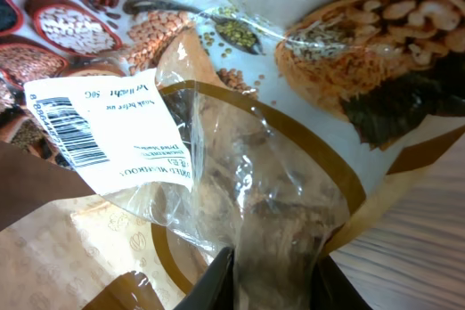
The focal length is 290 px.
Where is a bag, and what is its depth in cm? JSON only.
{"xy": [365, 80], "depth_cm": 18.3}
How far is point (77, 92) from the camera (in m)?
0.23
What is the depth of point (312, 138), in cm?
20.1
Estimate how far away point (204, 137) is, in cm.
22.2
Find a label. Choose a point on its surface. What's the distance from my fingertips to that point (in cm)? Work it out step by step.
Where the fingertips would meet: at (272, 265), depth ≈ 9.5 cm
Label: at (101, 125), depth ≈ 23.1 cm
Ahead = object depth - fingertip depth = 23.1 - 9.5 = 13.6 cm
Right of the fingertips ≈ -13.8 cm
Down from the fingertips ≈ -6.2 cm
Distance = √(ahead² + right² + down²) = √(13.6² + (-13.8)² + (-6.2)²) = 20.3 cm
